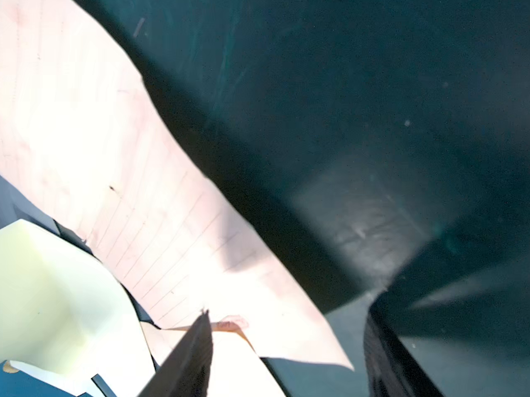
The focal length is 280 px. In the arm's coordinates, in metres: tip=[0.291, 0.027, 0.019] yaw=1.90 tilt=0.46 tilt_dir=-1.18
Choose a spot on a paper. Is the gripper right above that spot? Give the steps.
Paper: at (28, 86)
Spot straight below the gripper: (300, 301)
Offset right in the picture ≈ -0.123 m
Offset up in the picture ≈ 0.064 m
Picture right, in the arm's axes = (cos(yaw), sin(yaw)) = (cos(1.90), sin(1.90)) = (-0.323, 0.946)
Picture up, in the arm's axes = (-sin(yaw), cos(yaw)) = (-0.946, -0.323)
Move = offset right * picture right + offset up * picture up = -0.123 * (-0.323, 0.946) + 0.064 * (-0.946, -0.323) = (-0.021, -0.137) m
Goal = tip + move = (0.291, 0.027) + (-0.021, -0.137) = (0.270, -0.110) m
Distance to move = sqrt((-0.021)^2 + (-0.137)^2) = 0.139 m
Lined up (within 0.02 m)? 0.139 >= 0.02, so no
